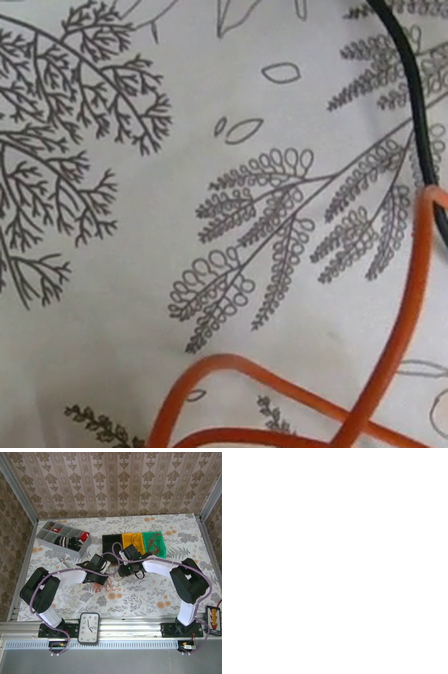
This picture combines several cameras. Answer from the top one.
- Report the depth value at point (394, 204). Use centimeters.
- 10.3 cm
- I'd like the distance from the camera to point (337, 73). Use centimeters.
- 10.1 cm
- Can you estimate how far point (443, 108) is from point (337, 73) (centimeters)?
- 1.7 cm
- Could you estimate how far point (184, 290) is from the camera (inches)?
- 3.8 in
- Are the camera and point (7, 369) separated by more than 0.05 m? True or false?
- true
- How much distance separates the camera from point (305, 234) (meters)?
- 0.100 m
